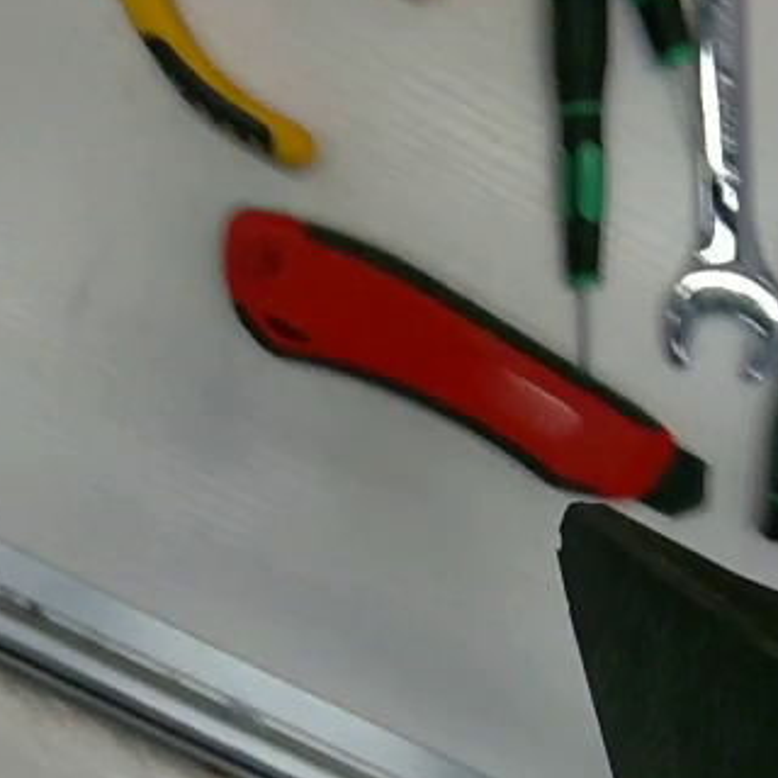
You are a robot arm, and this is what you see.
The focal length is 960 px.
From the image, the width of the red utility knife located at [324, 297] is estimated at 3.1 cm.
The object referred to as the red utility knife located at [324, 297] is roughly 15.3 cm long.
